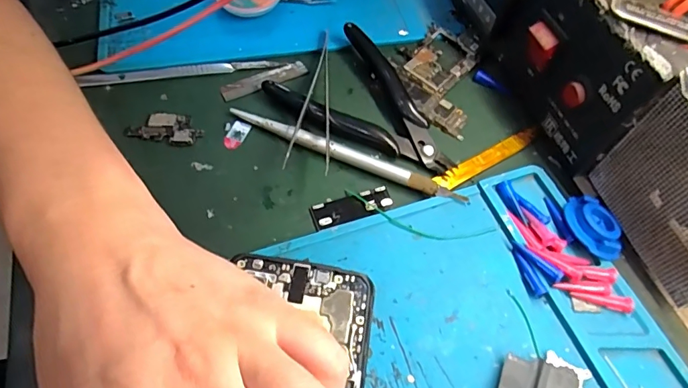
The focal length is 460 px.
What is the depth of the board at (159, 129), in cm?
26.5
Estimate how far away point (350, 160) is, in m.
0.25
